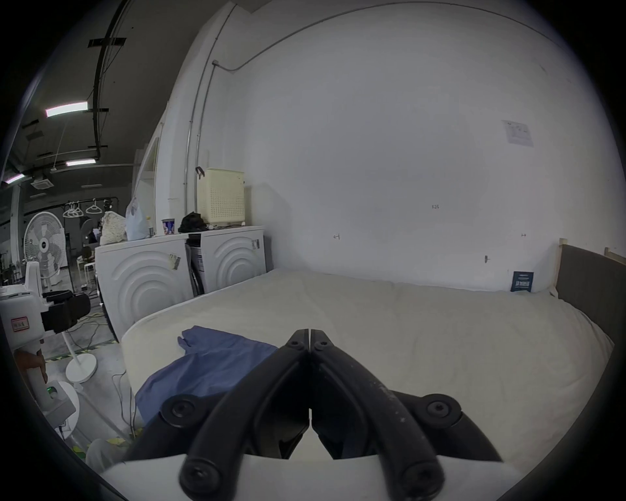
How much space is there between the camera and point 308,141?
1256 millimetres

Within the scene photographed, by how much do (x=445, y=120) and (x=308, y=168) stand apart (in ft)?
3.314

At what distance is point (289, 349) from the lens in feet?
0.274

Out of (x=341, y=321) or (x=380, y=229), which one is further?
(x=380, y=229)

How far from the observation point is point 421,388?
294mm

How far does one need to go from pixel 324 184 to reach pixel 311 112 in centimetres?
63.4

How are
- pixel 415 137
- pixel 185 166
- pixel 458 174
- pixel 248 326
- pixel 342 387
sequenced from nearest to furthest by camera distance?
pixel 342 387 < pixel 248 326 < pixel 458 174 < pixel 415 137 < pixel 185 166

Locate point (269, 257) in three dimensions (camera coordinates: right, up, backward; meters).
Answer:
(-0.398, -0.057, -1.649)

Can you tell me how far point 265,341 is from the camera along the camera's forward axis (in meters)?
0.527

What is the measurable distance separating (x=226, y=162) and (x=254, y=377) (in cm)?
230.8

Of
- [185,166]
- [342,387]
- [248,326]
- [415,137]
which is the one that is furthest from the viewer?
[185,166]

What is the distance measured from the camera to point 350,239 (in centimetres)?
121.0

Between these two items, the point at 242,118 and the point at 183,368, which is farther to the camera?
the point at 242,118

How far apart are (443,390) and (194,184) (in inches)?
91.98

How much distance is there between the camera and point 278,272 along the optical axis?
1270 mm

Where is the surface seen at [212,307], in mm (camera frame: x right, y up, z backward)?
(-462, -255, -740)

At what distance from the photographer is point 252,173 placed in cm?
162.7

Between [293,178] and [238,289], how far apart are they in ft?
3.033

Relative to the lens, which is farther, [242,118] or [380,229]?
[242,118]

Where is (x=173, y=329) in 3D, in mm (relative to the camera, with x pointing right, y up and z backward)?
(-532, -299, -530)

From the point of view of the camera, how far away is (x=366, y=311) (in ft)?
2.270

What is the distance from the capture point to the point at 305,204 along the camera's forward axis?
1.357 m

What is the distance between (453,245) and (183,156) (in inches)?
97.25
